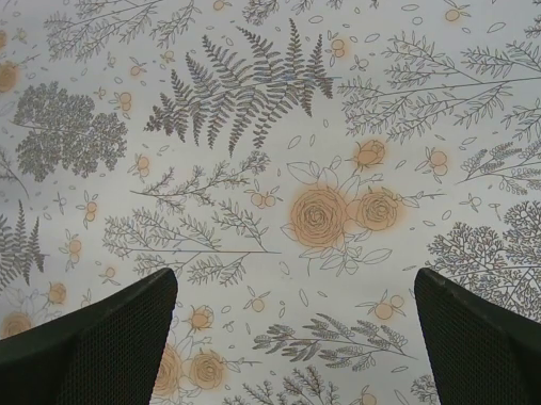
[request] the depth at the spot at column 54, row 67?
(A) 30.1 inches (B) 15.5 inches
[reply] B
[request] the depth at the spot at column 522, row 201?
(A) 9.8 inches (B) 19.9 inches
[reply] A
[request] the depth at the spot at column 176, row 77?
(A) 28.5 inches (B) 13.7 inches
[reply] B
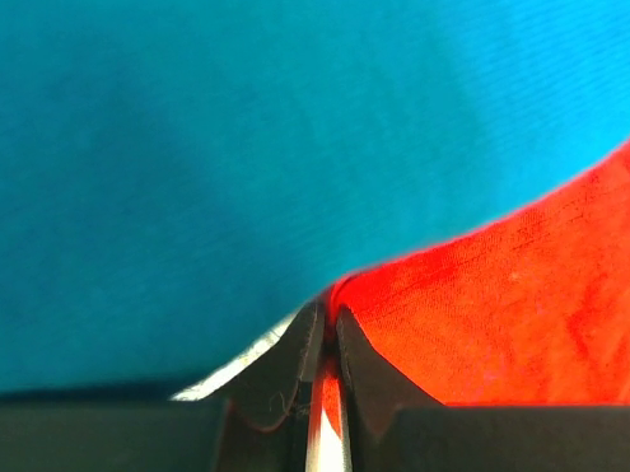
[request] the depth at the spot at column 353, row 391?
(A) 0.7 inches (B) 1.5 inches (C) 3.3 inches (D) 7.2 inches
[reply] C
[request] the depth at the spot at column 507, row 275?
(A) 3.8 inches (B) 6.4 inches
[reply] B
[request] the depth at the spot at column 447, row 321?
(A) 12.9 inches (B) 6.6 inches
[reply] B
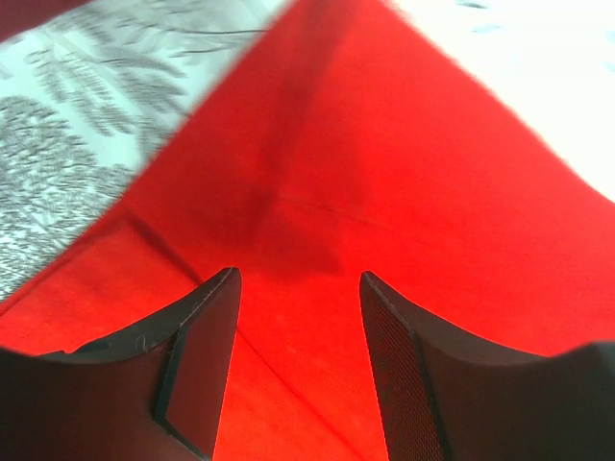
[request] the depth at the spot at column 389, row 251?
(A) 10.4 inches (B) 16.0 inches (C) 6.7 inches
[reply] C
[request] the depth at the spot at column 429, row 281?
(A) 10.3 inches (B) 7.1 inches
[reply] B
[request] the depth at the spot at column 232, row 41?
(A) 5.0 inches (B) 2.6 inches (C) 1.3 inches
[reply] A
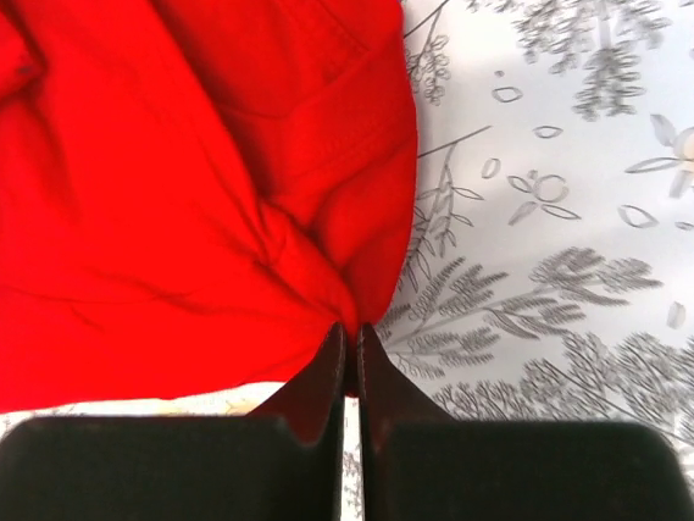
[request] the depth at the spot at column 10, row 291?
(A) 16.6 inches (B) 8.5 inches (C) 62.3 inches (D) 32.1 inches
[reply] B
[request] the depth at the spot at column 135, row 199?
(A) 3.4 inches (B) 6.9 inches
[reply] B
[request] the depth at the spot at column 67, row 72?
(A) 6.6 inches (B) 3.4 inches (C) 1.8 inches
[reply] A
